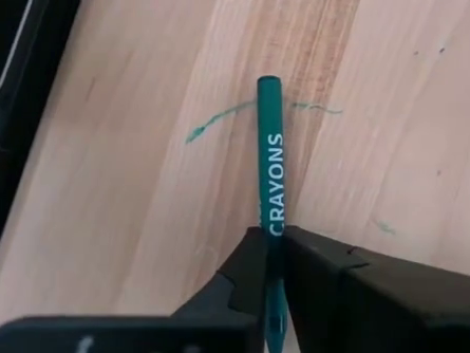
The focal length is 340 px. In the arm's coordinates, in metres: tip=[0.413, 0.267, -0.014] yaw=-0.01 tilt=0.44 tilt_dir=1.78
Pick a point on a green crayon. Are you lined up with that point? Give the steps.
Green crayon: pixel (270, 159)
Going straight down, the gripper lands at: (277, 247)
Offset right in the picture ≈ -0.001 m
Offset up in the picture ≈ 0.027 m
Picture right, in the arm's axes = (cos(yaw), sin(yaw)) = (cos(-0.01), sin(-0.01)) = (1.000, -0.010)
Picture up, in the arm's axes = (-sin(yaw), cos(yaw)) = (0.010, 1.000)
Move = offset right × picture right + offset up × picture up = -0.001 × (1.000, -0.010) + 0.027 × (0.010, 1.000) = (-0.001, 0.027) m
New position = tip + move = (0.413, 0.267) + (-0.001, 0.027) = (0.412, 0.294) m
Length of the move = √((-0.001)² + 0.027²) = 0.027 m
Lined up (within 0.02 m)? 0.027 ≥ 0.02, so no
